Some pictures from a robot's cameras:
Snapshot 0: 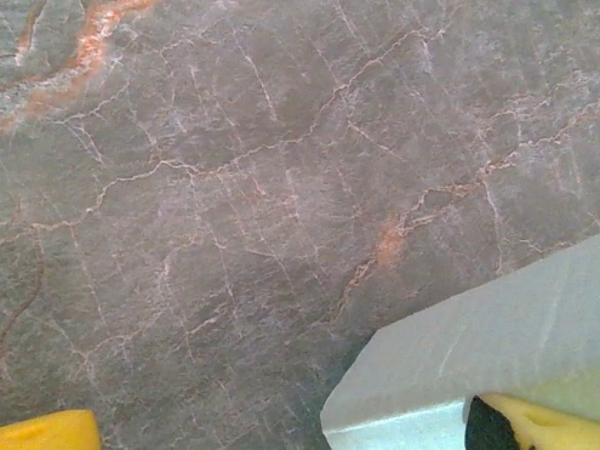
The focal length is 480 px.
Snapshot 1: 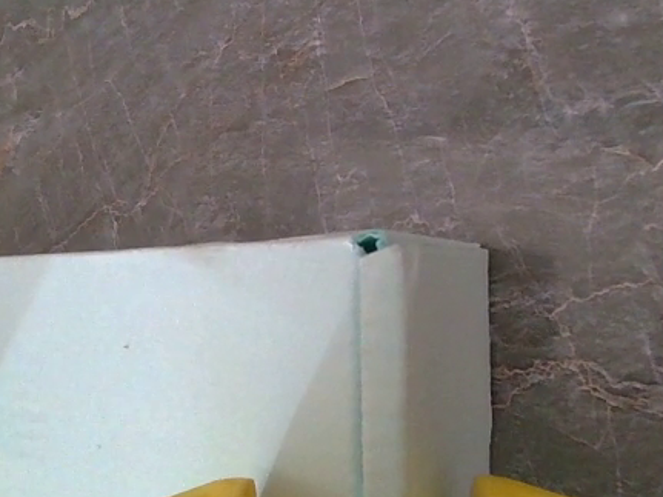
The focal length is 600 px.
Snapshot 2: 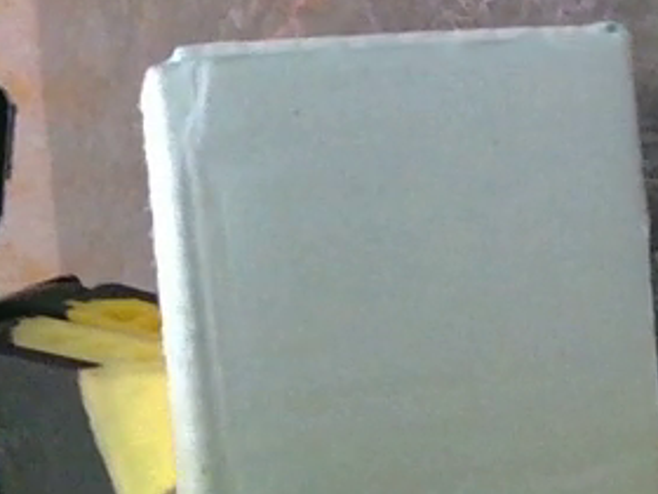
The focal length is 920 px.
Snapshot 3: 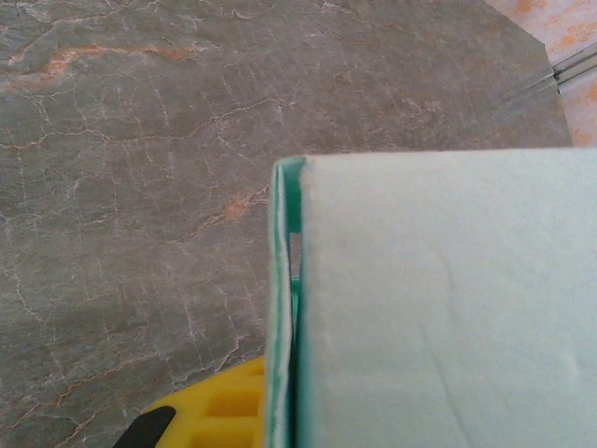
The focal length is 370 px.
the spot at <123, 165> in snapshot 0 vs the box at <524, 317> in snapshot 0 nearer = box at <524, 317> in snapshot 0
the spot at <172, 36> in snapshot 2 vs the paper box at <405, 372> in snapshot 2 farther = spot at <172, 36> in snapshot 2
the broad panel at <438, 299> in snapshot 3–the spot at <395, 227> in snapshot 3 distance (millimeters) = 14
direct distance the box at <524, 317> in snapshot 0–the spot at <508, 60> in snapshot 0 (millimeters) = 162
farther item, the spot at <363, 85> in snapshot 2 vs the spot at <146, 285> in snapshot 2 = spot at <146, 285> in snapshot 2
